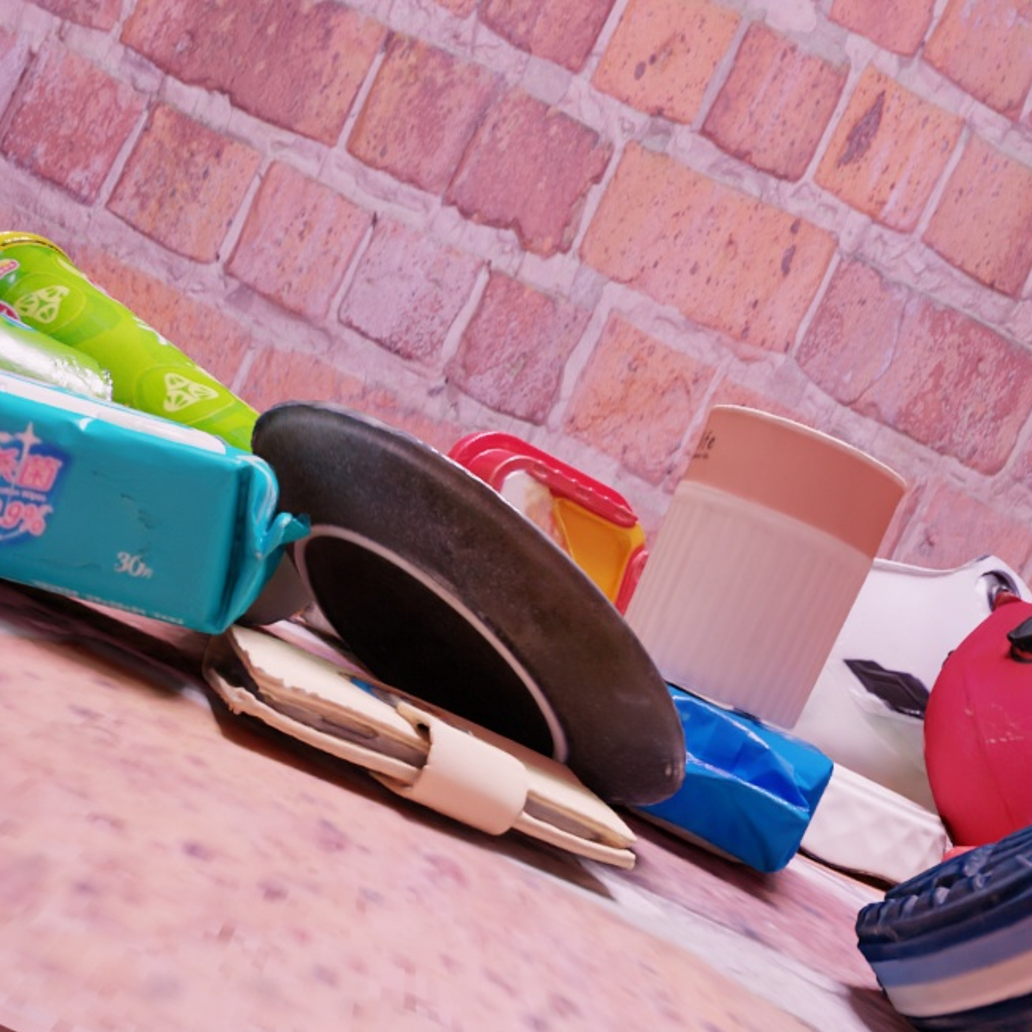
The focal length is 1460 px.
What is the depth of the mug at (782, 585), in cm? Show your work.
Edges: (815, 430), (699, 695)
True span ≈ 11.7 cm
Span in pixels = √((815 − 699)² + (695 − 430)²) = 289 px
Depth = focal length × true span ÷ span in pixels = 1460 × 11.7 ÷ 289 = 59.1 cm
